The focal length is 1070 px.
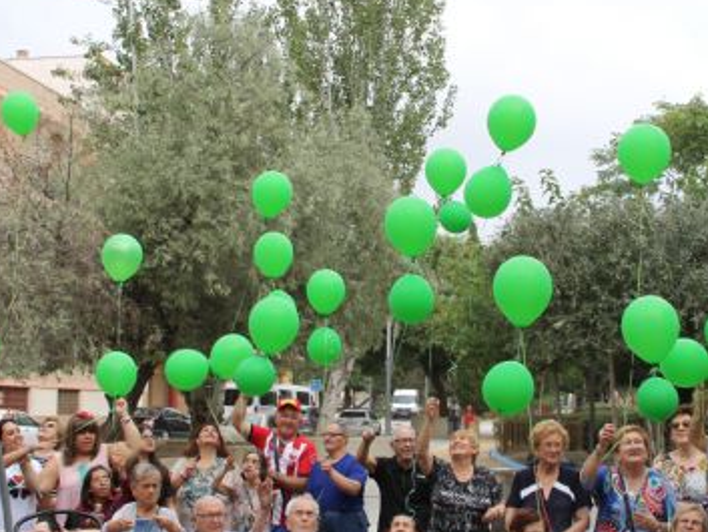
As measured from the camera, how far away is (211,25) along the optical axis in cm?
1573

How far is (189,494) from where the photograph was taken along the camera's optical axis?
6.56m

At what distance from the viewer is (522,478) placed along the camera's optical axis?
575 centimetres

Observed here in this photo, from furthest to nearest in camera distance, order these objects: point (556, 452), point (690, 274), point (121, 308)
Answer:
1. point (690, 274)
2. point (121, 308)
3. point (556, 452)

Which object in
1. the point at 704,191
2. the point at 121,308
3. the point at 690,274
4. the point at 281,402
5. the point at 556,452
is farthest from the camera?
the point at 704,191

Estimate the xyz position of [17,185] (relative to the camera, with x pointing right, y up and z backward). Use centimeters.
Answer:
(-457, 108, -1482)

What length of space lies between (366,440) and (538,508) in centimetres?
122

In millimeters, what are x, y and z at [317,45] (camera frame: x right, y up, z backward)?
(-671, 4139, -20380)

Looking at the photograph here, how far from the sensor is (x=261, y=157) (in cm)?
1434

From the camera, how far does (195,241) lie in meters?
13.6

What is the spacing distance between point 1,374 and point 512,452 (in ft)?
54.7

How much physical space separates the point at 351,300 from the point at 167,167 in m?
4.14

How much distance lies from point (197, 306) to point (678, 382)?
869 cm

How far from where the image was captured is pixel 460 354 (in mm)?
26110

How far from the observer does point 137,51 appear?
17.5m

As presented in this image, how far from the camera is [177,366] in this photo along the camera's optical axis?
297 inches

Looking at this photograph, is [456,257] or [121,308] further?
[456,257]

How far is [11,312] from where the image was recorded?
13.4 m

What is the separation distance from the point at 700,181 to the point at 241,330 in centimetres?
1637

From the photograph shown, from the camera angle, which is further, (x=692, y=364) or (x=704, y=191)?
(x=704, y=191)

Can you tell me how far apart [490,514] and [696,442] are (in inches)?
49.0

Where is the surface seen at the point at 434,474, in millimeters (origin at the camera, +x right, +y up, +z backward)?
(479, -1246, -6355)
